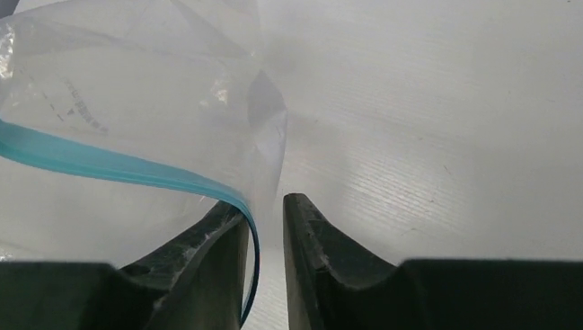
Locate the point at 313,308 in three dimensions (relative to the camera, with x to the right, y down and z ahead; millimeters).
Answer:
(5, 30, 83)

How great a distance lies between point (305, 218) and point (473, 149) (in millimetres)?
225

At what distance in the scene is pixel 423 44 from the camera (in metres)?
0.32

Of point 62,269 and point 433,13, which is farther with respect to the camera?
point 433,13

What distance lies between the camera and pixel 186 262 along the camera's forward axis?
0.259 ft

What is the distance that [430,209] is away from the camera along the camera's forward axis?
0.30 m

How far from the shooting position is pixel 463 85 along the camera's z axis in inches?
11.94

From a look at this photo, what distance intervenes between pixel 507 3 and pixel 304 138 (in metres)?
0.19

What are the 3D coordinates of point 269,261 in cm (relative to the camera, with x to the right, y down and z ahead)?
(-1.9, 8.0, 32.5)

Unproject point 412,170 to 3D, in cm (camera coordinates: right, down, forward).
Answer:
(9.3, 0.4, 30.4)

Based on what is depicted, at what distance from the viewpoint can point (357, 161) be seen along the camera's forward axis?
1.042 feet

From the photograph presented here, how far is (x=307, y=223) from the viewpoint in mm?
108

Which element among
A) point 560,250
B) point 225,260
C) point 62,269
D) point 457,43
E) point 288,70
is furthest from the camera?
point 288,70

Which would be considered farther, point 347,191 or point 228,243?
point 347,191

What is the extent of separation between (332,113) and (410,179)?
8.3 centimetres

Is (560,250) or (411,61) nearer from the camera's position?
(560,250)

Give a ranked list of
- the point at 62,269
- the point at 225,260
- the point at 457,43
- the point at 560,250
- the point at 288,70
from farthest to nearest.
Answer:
1. the point at 288,70
2. the point at 457,43
3. the point at 560,250
4. the point at 225,260
5. the point at 62,269

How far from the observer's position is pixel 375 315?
0.05 meters

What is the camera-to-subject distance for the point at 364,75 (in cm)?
32.7

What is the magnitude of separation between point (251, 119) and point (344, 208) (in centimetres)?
11.4

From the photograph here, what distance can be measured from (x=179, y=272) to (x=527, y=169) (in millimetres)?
281

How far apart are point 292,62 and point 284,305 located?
20.8 cm

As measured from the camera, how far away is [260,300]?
1.055 feet
